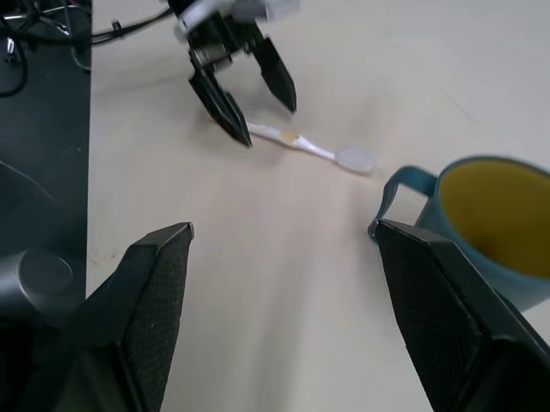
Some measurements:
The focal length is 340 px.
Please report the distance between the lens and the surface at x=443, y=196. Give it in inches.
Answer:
Approximately 8.1 inches.
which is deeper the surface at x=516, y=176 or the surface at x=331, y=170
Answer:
The surface at x=331, y=170, it's more distant.
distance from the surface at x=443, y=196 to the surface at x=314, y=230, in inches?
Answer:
Close to 4.2 inches.
